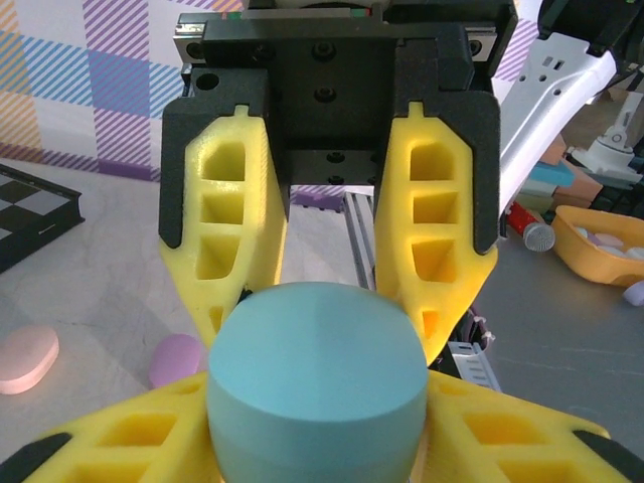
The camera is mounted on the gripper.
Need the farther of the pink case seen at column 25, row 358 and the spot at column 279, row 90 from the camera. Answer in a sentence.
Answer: The pink case seen at column 25, row 358 is deeper.
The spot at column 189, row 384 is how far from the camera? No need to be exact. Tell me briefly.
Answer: 8 centimetres from the camera.
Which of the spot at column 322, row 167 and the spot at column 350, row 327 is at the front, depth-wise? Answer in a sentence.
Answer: Pretty sure it's the spot at column 350, row 327.
